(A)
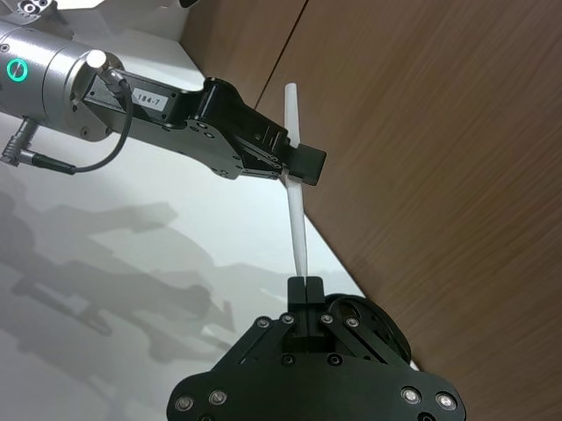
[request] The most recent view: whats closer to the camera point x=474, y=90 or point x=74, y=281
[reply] Point x=74, y=281.
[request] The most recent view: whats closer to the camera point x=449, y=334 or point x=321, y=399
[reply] Point x=321, y=399.
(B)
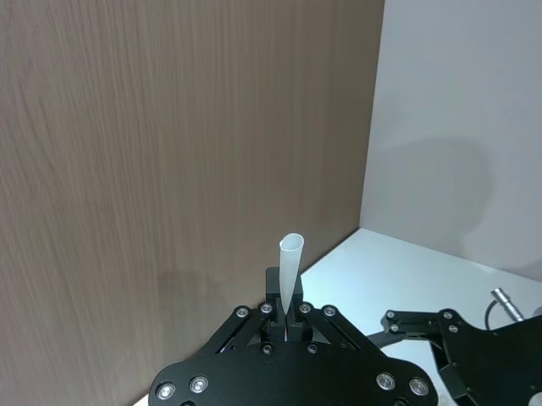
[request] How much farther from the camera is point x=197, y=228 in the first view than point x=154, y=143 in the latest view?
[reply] 2.6 inches.
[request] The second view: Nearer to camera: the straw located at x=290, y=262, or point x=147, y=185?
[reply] The straw located at x=290, y=262.
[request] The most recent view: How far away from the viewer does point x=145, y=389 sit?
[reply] About 16.7 inches.
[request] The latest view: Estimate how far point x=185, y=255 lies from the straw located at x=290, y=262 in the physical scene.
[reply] About 11.3 inches.
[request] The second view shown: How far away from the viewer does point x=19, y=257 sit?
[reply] About 10.6 inches.
